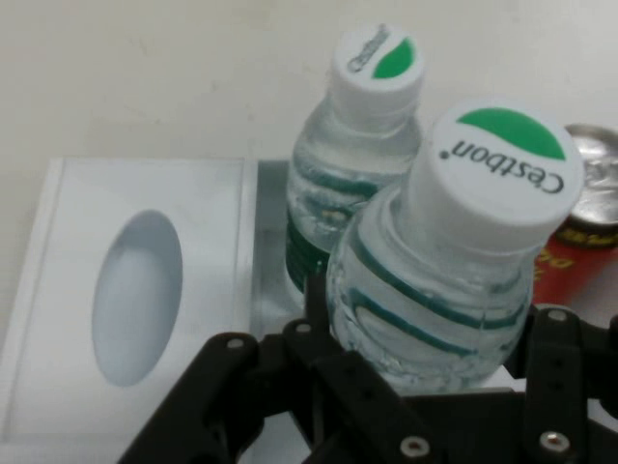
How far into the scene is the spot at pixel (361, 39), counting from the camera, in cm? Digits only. 21.1
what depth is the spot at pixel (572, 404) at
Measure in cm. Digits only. 10.4
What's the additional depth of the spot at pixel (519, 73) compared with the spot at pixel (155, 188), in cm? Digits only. 17.4
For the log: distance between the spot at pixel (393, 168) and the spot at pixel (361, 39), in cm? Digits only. 4.9
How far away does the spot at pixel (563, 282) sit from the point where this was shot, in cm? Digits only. 29.2
